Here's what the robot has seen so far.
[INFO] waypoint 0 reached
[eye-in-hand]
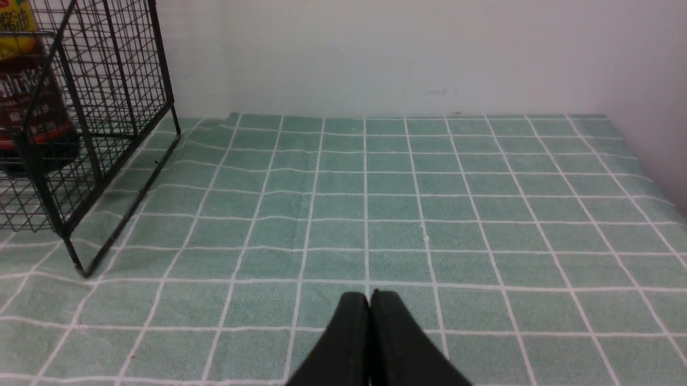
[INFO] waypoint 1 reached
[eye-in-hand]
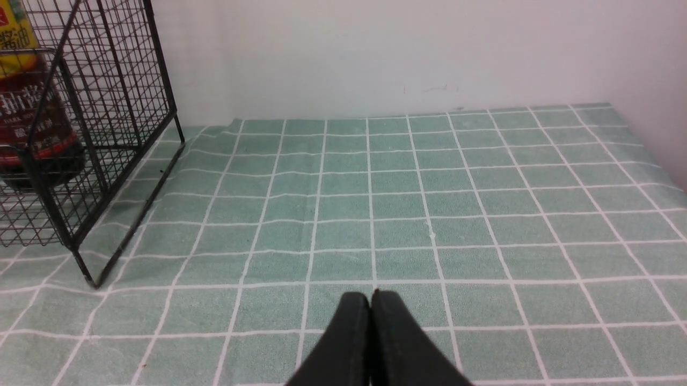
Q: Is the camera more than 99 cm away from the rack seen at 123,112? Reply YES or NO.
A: NO
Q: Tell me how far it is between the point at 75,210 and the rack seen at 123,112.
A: approx 17.0 cm
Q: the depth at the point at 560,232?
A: The depth is 43.1 cm.
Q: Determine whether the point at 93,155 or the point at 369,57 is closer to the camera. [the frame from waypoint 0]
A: It looks like the point at 93,155 is nearer.
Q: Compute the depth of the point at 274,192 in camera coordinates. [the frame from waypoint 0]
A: About 50.2 cm from the camera.
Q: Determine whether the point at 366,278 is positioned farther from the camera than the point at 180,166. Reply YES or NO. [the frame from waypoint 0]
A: NO
